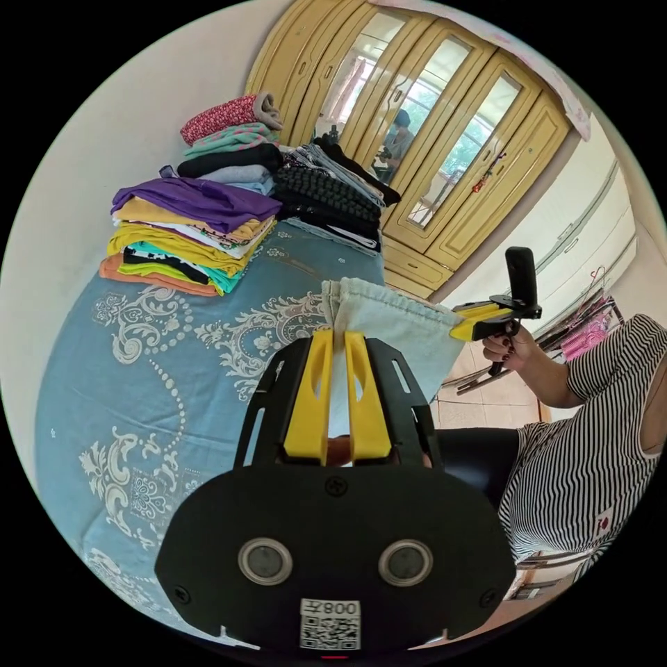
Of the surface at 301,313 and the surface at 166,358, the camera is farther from the surface at 301,313.
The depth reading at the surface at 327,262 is 30.2 inches.
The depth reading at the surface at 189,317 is 18.2 inches.
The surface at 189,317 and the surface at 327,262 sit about 21.8 inches from each other.
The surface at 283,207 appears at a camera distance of 28.7 inches.
